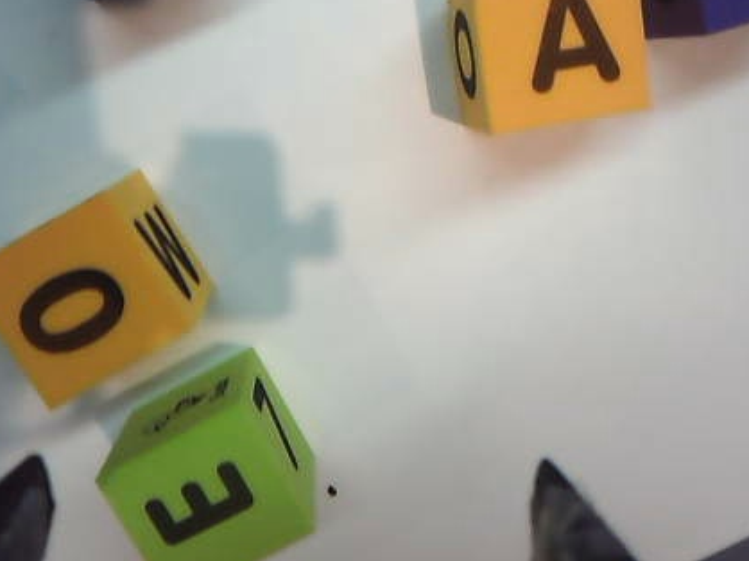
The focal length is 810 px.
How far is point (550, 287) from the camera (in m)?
0.305
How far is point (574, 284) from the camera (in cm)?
30.5
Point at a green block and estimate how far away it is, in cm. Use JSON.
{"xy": [206, 470], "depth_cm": 25.2}
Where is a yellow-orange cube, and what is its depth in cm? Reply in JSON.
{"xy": [104, 282], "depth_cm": 24.3}
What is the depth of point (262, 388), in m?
0.282
